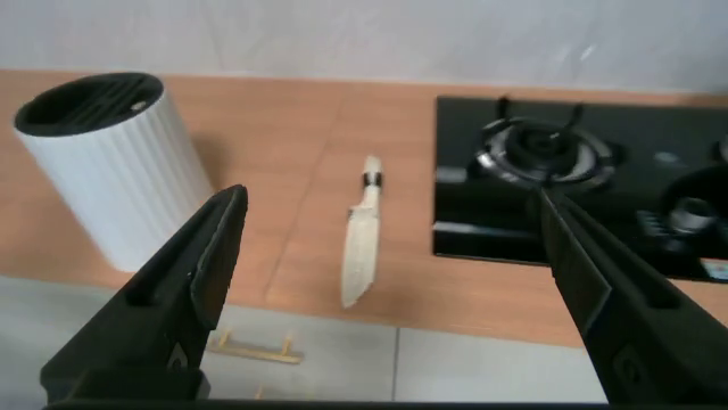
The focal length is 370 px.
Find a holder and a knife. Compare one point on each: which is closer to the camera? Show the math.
Holder: at (114, 160), depth: about 37.0 cm
Knife: at (362, 234), depth: about 47.0 cm
Comparison: 37.0 < 47.0
Closer to the camera: holder
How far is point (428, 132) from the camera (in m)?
0.649
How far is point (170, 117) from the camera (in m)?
0.413
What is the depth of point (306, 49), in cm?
83.3
